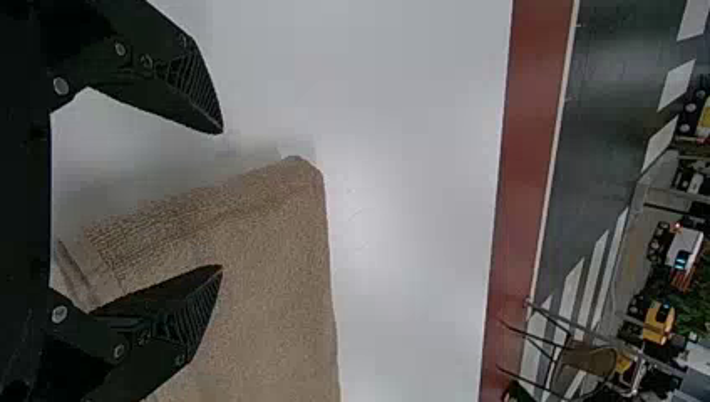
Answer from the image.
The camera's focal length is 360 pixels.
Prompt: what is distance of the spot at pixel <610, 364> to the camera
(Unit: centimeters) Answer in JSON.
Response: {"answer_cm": 299.0}

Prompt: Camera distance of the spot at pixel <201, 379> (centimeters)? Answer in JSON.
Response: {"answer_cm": 25.5}

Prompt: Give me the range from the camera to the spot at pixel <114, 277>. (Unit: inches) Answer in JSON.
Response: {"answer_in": 7.7}

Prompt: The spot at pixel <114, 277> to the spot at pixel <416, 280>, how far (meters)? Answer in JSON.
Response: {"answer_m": 0.339}

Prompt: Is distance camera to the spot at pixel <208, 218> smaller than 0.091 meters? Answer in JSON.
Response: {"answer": false}

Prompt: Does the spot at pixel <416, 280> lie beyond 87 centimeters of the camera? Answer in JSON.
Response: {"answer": false}

